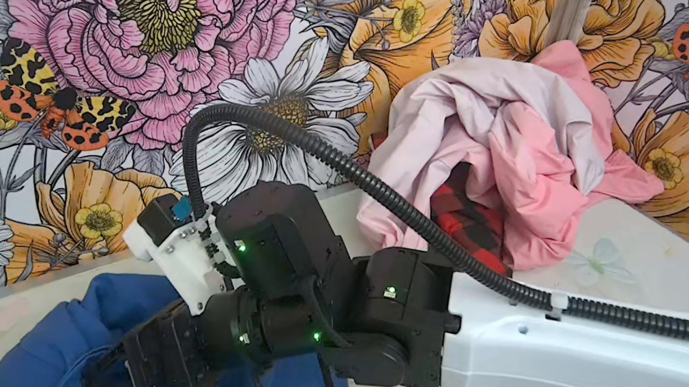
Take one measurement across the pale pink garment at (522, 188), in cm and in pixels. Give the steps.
True span ~ 28.7 cm
Opposite edges: (446, 66), (565, 256)
Span in the image = sqrt((565 - 446)**2 + (256 - 66)**2) = 224 px
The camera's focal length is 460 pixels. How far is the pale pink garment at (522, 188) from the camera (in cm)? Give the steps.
Distance = focal length * true span / span in the image = 460 * 28.7 / 224 = 58.9 cm
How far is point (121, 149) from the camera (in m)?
0.611
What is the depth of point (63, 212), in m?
0.617
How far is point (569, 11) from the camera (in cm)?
83.5
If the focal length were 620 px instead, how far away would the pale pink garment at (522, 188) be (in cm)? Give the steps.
Distance = focal length * true span / span in the image = 620 * 28.7 / 224 = 79.4 cm
